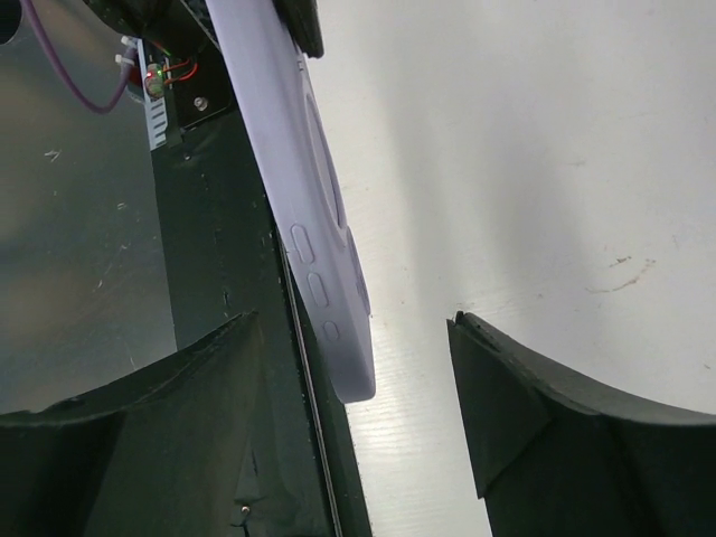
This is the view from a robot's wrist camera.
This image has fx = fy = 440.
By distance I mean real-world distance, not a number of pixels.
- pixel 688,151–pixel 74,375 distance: 60 centimeters.
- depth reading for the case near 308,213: 12 centimeters.
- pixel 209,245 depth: 43 centimeters.
